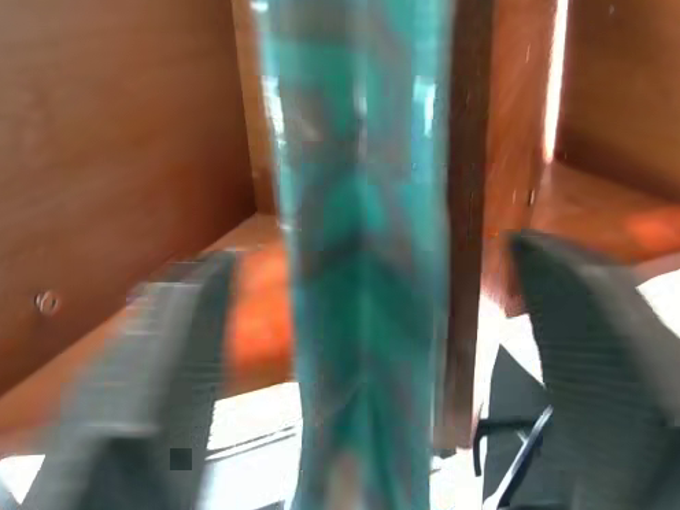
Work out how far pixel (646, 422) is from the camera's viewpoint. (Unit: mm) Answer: 68
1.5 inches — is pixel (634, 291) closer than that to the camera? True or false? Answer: False
